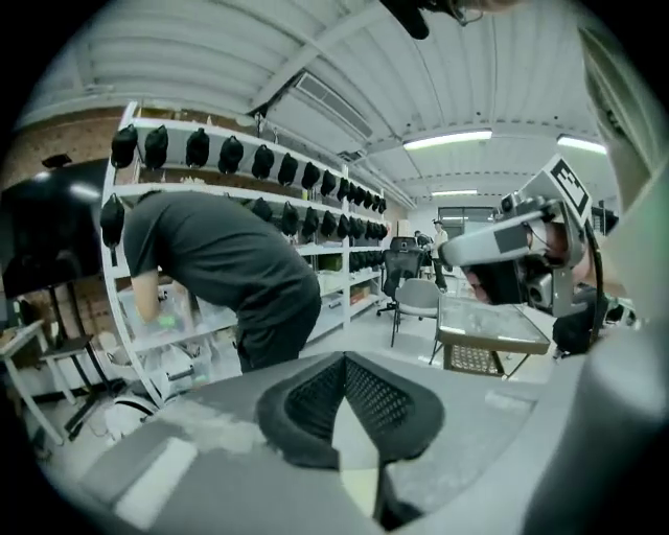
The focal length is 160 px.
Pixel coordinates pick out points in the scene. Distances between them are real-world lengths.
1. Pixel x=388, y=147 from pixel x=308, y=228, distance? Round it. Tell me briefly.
2.1 m
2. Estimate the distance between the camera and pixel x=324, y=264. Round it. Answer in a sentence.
It's 2.1 m away.
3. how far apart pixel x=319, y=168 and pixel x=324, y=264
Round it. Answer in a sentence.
The distance is about 1.2 m.
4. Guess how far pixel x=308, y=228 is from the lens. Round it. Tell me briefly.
1.3 m, roughly.
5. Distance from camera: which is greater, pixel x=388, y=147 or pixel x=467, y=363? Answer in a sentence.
Pixel x=388, y=147, it's more distant.
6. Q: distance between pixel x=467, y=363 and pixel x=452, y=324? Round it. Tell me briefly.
About 0.4 m apart.
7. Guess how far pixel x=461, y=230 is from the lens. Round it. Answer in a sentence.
That's 4.1 m.
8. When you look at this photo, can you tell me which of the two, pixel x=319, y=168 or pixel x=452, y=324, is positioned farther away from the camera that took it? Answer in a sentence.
The farther one is pixel x=319, y=168.
